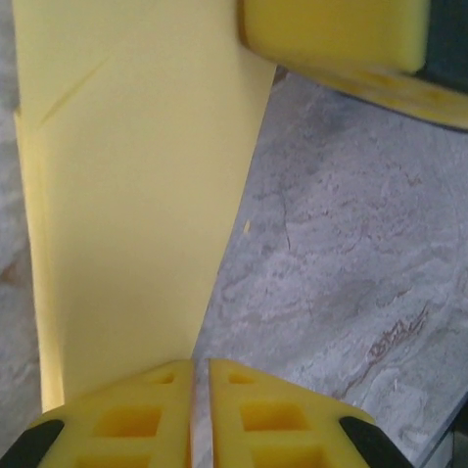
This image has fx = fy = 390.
<question>distance gripper fingertips→the yellow paper at [139, 144]? Tell me briefly.</question>
<answer>57 millimeters.</answer>
